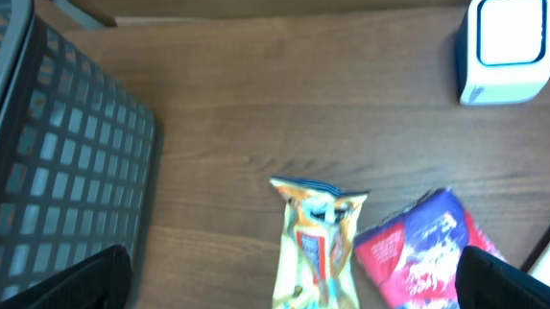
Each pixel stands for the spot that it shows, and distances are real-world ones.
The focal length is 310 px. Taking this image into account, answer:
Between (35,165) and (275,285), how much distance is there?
311 mm

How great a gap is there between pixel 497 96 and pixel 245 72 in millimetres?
373

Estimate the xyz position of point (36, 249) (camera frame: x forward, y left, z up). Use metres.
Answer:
(0.309, 0.231, -0.092)

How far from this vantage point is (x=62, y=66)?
0.33 meters

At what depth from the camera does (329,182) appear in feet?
1.46

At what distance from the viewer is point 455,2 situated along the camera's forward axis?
456 millimetres

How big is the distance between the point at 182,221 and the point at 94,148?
0.577 feet

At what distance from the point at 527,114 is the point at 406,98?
154 millimetres

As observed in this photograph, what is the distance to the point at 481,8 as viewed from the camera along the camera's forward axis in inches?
14.17

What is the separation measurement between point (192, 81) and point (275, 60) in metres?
0.15

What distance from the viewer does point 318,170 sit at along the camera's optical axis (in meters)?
0.45

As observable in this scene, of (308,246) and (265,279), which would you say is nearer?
(308,246)

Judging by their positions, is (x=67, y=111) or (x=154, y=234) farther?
(x=154, y=234)

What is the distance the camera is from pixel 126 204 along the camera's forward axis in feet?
1.43

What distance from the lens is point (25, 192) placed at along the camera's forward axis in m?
0.30

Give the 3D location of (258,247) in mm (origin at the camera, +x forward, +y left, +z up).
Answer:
(450, 23, -133)

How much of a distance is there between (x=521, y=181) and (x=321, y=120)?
273 millimetres

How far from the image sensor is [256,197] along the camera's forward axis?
47.0 cm

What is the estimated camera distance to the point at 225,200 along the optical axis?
1.583ft

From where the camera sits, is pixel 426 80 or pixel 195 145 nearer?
pixel 426 80

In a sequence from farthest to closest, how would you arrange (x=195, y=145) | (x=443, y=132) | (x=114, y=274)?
(x=195, y=145)
(x=443, y=132)
(x=114, y=274)

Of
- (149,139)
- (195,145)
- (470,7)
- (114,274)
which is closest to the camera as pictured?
(114,274)

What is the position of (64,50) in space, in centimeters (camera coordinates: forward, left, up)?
(33.8, 22.4, 11.1)
